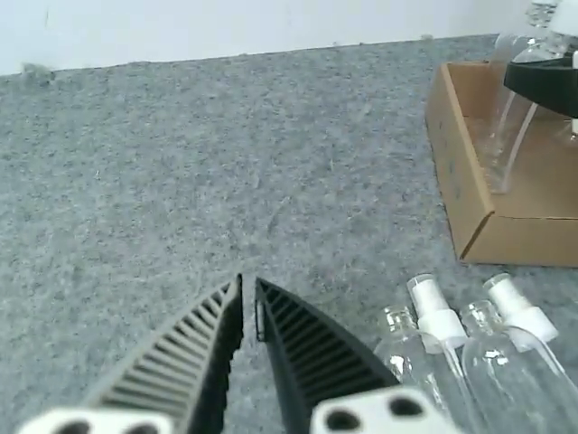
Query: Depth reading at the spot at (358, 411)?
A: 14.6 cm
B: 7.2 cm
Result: B
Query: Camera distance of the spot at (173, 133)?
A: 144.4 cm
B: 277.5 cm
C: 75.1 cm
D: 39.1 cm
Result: D
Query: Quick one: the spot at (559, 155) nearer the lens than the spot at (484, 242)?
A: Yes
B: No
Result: B
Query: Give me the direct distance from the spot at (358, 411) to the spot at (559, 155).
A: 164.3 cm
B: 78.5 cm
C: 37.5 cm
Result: C
